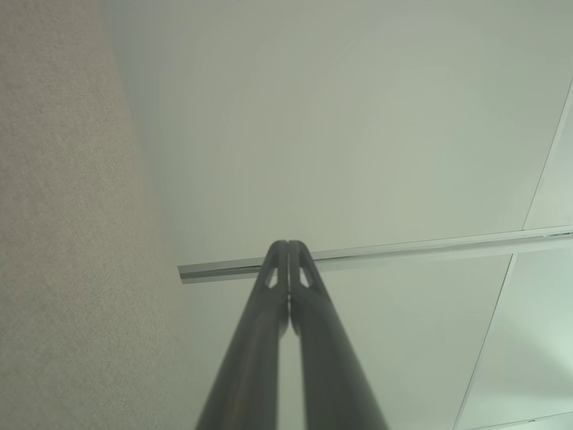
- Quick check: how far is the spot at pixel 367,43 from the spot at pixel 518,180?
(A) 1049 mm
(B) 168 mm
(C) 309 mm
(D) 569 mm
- D
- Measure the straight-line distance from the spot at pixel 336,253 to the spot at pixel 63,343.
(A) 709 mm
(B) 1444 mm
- A
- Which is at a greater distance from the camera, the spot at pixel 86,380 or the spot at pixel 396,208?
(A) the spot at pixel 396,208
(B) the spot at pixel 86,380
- A
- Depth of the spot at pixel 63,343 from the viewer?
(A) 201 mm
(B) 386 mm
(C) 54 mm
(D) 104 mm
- A
